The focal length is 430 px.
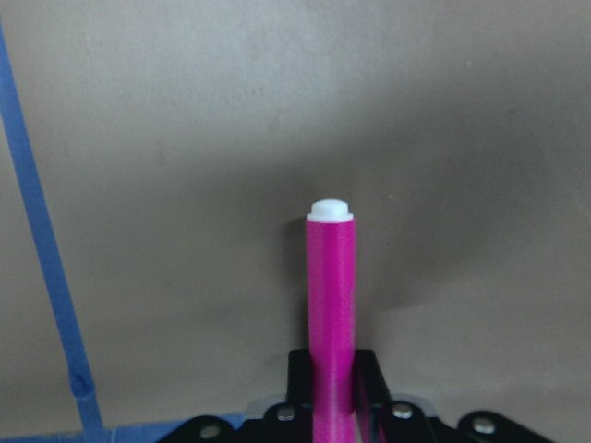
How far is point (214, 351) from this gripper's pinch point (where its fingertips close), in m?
0.045

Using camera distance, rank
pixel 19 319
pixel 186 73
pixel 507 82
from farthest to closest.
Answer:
pixel 19 319, pixel 186 73, pixel 507 82

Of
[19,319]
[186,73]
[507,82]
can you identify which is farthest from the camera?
[19,319]

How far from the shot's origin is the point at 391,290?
0.149m

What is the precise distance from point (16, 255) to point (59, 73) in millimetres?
77

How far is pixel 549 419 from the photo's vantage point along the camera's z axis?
142 millimetres

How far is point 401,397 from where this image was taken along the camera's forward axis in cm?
15.1

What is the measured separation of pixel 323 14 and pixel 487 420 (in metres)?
0.133

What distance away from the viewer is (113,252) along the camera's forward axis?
169mm

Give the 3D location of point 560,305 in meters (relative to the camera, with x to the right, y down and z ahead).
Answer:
(0.085, 0.028, 0.139)

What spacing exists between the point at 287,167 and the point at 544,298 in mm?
97

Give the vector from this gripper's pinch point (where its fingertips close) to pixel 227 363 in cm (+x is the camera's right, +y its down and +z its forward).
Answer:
(-3.9, -0.4, 0.2)

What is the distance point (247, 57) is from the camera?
0.153 meters

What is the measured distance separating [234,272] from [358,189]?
55 mm

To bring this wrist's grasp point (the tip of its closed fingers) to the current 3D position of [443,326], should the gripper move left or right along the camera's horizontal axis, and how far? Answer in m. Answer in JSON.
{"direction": "right", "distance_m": 0.038}

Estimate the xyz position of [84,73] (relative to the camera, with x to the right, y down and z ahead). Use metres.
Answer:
(-0.084, -0.057, 0.166)

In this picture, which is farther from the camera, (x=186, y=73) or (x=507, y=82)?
(x=186, y=73)

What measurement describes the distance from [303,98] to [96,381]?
0.459 ft

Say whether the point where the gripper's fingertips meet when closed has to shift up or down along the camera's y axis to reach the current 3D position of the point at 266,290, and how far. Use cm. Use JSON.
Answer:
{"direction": "up", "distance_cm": 3.3}

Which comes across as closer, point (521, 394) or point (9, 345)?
point (521, 394)

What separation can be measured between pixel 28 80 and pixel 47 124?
0.063 ft

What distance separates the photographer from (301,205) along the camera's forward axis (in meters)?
0.153

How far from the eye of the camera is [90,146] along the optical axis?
6.58 inches

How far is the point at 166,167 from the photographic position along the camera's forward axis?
162 millimetres

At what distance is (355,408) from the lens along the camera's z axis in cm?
15.2

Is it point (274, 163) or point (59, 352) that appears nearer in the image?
point (274, 163)

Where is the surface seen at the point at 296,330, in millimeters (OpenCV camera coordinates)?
(-1, 40, 157)
